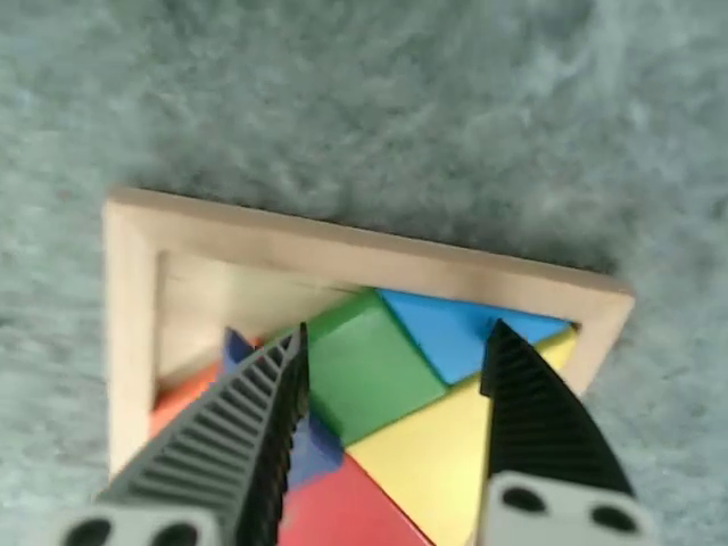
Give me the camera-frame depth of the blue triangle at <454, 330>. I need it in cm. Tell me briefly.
About 12.4 centimetres from the camera.

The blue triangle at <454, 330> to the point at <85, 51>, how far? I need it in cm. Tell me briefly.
Somewhere around 9.6 centimetres.

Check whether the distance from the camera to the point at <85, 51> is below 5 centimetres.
Nope

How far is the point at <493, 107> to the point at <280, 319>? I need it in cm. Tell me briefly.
Close to 6.8 centimetres.

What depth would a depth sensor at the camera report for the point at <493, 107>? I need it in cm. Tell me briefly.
About 10.0 centimetres.

